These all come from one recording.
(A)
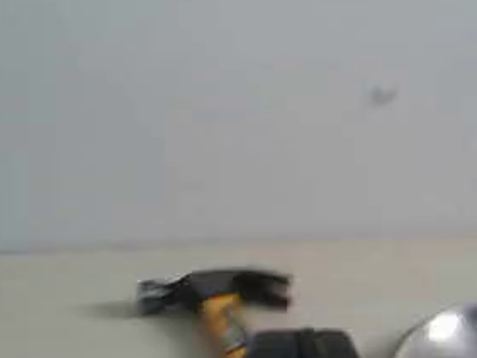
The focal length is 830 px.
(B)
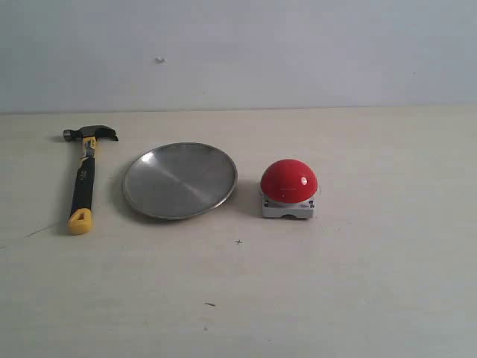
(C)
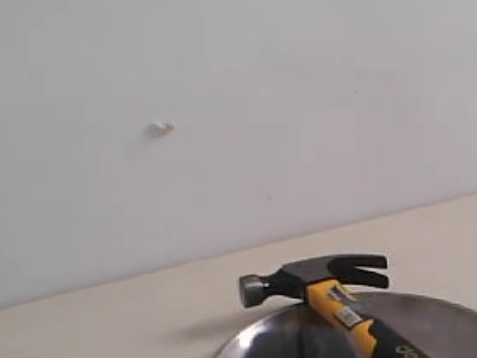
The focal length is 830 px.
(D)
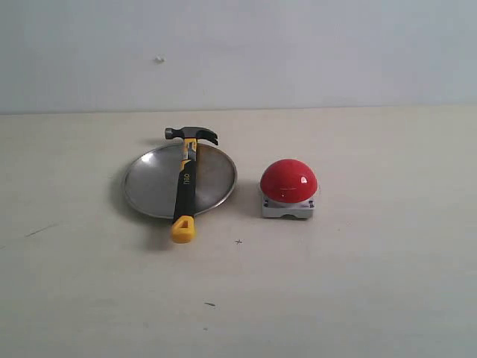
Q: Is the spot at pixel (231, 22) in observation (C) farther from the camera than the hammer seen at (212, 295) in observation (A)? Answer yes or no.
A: Yes
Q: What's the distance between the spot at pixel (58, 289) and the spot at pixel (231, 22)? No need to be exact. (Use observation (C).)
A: Roughly 26 centimetres
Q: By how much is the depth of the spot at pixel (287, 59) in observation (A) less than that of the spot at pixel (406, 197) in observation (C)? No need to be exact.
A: 12 centimetres
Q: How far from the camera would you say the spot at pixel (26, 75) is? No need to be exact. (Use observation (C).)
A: Roughly 65 centimetres
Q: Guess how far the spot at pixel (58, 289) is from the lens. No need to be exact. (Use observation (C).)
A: Roughly 71 centimetres
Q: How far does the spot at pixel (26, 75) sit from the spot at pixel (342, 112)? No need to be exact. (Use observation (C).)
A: Roughly 27 centimetres
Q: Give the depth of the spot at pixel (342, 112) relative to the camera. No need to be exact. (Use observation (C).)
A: Roughly 73 centimetres
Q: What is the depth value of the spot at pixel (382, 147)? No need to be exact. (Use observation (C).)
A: Roughly 76 centimetres
